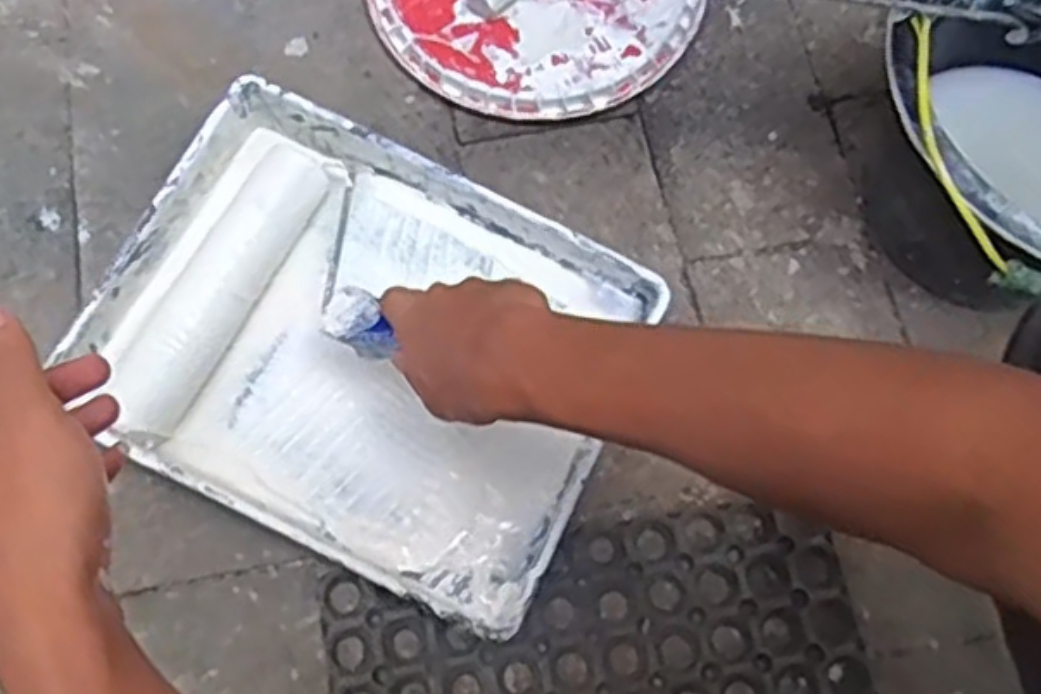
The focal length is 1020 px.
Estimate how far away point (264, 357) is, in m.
0.689
